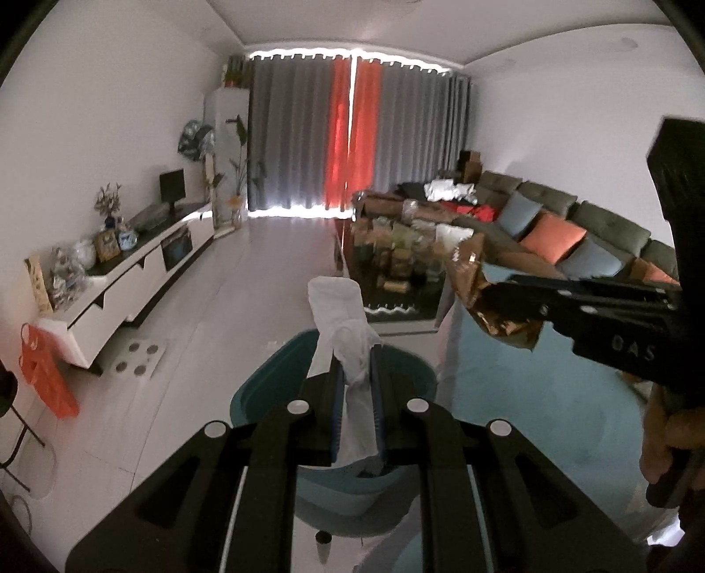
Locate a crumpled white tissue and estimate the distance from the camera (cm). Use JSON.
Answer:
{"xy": [347, 334], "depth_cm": 12.0}

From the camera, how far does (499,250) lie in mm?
1723

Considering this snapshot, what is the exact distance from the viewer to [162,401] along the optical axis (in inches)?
34.97

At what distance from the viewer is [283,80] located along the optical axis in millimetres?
2739

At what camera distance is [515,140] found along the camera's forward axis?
248.3cm

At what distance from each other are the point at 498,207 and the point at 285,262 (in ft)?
6.975

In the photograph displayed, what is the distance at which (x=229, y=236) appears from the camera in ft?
9.144

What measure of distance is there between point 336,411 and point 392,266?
3.679 ft

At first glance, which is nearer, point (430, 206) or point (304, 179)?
point (430, 206)

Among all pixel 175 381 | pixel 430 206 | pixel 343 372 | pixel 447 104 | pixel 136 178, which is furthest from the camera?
pixel 447 104

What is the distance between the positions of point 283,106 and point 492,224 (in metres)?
2.948

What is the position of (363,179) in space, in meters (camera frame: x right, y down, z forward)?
(0.110, -1.493, 3.592)

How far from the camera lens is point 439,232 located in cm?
118.3

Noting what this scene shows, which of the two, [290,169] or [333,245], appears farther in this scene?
[290,169]

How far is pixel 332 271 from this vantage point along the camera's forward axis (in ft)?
7.141

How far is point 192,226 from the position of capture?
2073mm

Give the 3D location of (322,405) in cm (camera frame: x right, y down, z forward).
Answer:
(-1.0, 3.8, 8.0)

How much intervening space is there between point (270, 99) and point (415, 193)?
2.296m

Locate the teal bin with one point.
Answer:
(273, 378)
